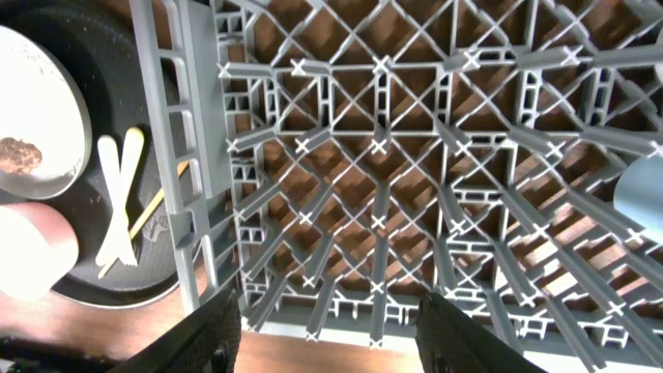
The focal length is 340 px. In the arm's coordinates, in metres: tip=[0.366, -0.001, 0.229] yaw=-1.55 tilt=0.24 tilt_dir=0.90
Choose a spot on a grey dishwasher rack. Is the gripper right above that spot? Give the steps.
Grey dishwasher rack: at (378, 145)
Going straight down, the gripper lands at: (376, 157)
Error right in the picture ~ 0.004 m
Error up in the picture ~ 0.023 m
Picture right, in the arm's axes = (cos(yaw), sin(yaw)) = (cos(-1.55), sin(-1.55)) = (0.021, -1.000)
Picture up, in the arm's axes = (-sin(yaw), cos(yaw)) = (1.000, 0.021)
Move = error right * picture right + error up * picture up = 0.004 * (0.021, -1.000) + 0.023 * (1.000, 0.021) = (0.023, -0.004) m
Target = tip + move = (0.366, -0.001) + (0.023, -0.004) = (0.389, -0.005) m
Distance to move = sqrt(0.023**2 + (-0.004)**2) = 0.023 m
Lined up (within 0.02 m)? 0.023 >= 0.02, so no
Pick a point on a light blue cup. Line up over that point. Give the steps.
Light blue cup: at (642, 197)
Going straight down, the gripper lands at: (376, 157)
Error right in the picture ~ 0.195 m
Error up in the picture ~ -0.011 m
Picture right, in the arm's axes = (cos(yaw), sin(yaw)) = (cos(-1.55), sin(-1.55)) = (0.021, -1.000)
Picture up, in the arm's axes = (-sin(yaw), cos(yaw)) = (1.000, 0.021)
Move = error right * picture right + error up * picture up = 0.195 * (0.021, -1.000) + (-0.011) * (1.000, 0.021) = (-0.007, -0.195) m
Target = tip + move = (0.366, -0.001) + (-0.007, -0.195) = (0.359, -0.196) m
Distance to move = sqrt((-0.007)**2 + (-0.195)**2) = 0.195 m
Already lined up (within 0.02 m)? 0.195 >= 0.02, so no
